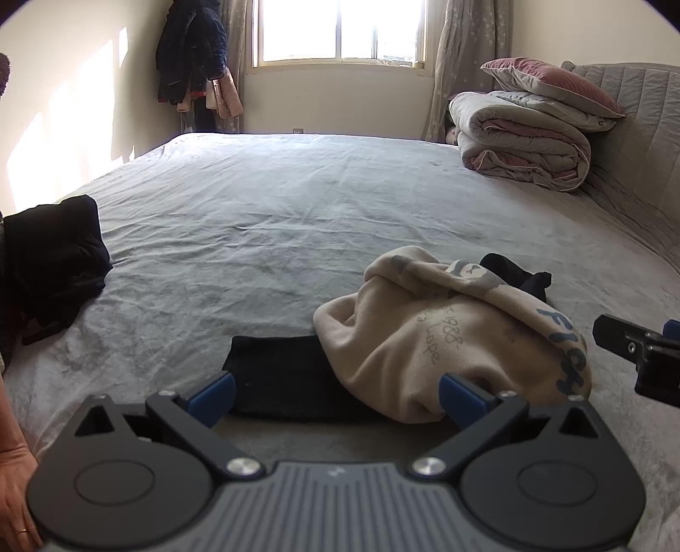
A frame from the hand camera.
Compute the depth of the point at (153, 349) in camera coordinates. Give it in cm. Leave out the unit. 29.1
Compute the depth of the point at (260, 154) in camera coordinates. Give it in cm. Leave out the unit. 103.5
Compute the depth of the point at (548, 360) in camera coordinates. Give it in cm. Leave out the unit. 18.6
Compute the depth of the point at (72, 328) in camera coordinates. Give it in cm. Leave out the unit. 30.3
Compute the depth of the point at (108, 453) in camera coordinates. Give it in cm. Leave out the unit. 5.4
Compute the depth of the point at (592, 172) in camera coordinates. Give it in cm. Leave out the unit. 84.4
